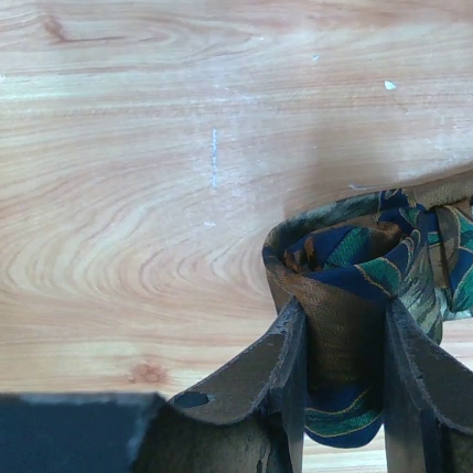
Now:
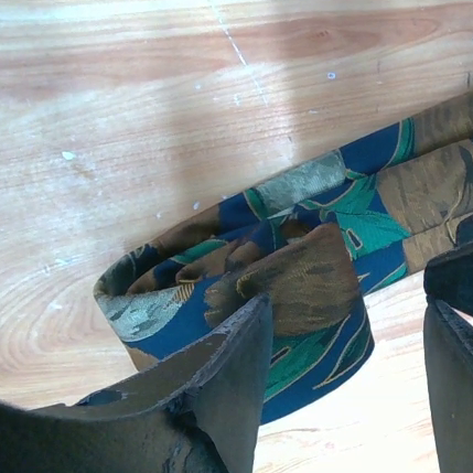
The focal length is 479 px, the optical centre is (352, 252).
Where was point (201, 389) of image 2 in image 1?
on the gripper
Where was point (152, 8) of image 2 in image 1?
out of view
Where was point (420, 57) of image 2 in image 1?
out of view
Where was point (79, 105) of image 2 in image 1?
[414, 37]
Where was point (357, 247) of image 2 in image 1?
out of view
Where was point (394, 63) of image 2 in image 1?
out of view
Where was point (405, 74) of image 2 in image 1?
out of view
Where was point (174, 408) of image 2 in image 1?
on the gripper
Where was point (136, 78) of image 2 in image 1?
out of view
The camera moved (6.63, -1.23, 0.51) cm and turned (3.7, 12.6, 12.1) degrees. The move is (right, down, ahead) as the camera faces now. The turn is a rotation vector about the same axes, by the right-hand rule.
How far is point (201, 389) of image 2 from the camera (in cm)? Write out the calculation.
Match in image 1: it moves with the camera, so can't triangulate
Depth ≈ 7.9 cm
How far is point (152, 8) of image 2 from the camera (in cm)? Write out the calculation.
Match in image 1: out of view, so can't triangulate
Depth ≈ 16.7 cm
